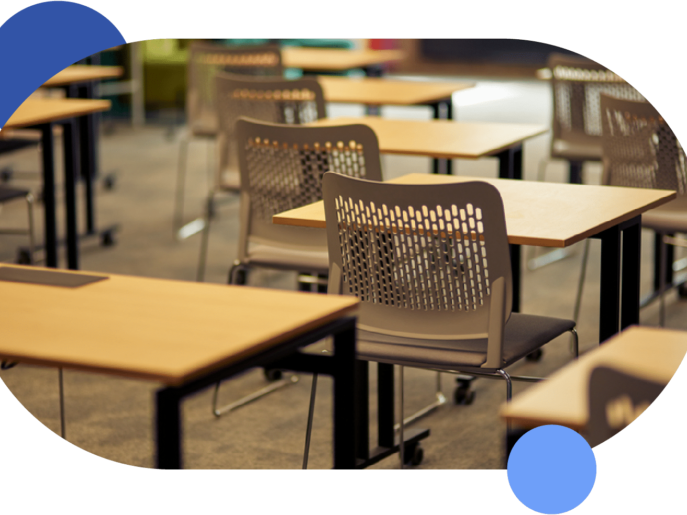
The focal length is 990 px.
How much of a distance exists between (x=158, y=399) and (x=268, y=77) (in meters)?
3.40

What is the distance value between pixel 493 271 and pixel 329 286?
46cm

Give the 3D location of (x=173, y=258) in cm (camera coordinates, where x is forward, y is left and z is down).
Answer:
(543, 94, 1)

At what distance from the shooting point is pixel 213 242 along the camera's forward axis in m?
5.80

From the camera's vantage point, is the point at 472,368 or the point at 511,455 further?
the point at 472,368

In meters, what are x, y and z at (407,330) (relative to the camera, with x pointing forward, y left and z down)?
(2.64, -0.17, 0.19)

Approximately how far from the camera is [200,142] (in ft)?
31.2

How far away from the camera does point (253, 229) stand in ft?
11.6

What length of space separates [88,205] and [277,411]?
2846 millimetres

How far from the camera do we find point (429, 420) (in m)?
3.38

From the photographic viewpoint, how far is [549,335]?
108 inches

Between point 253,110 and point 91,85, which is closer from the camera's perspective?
point 253,110

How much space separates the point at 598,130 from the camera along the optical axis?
16.3 feet

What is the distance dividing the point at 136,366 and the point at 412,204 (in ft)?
3.34

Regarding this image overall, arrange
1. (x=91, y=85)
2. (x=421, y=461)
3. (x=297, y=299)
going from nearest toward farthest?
(x=297, y=299)
(x=421, y=461)
(x=91, y=85)

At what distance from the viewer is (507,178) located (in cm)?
384

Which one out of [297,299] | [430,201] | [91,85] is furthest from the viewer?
[91,85]

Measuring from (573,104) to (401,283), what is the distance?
2.70 m

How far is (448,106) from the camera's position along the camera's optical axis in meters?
5.57

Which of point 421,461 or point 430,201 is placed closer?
point 430,201

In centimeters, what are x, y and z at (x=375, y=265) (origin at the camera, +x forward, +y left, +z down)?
(262, -8, 2)

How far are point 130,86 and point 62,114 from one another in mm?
5793

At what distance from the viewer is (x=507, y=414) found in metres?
1.48
